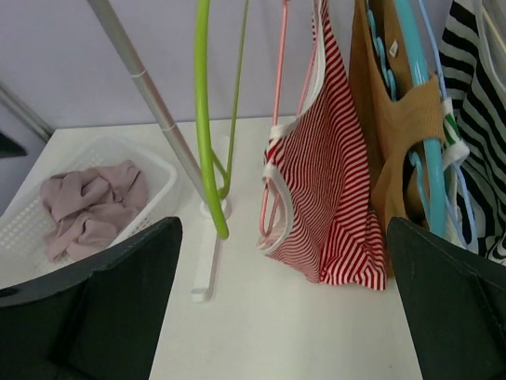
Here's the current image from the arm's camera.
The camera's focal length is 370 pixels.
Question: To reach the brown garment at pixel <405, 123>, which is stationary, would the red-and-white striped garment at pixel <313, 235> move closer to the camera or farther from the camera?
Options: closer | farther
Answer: closer

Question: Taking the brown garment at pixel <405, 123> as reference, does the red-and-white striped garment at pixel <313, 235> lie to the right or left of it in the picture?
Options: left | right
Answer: left

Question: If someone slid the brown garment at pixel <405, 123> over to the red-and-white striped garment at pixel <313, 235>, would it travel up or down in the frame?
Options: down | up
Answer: down

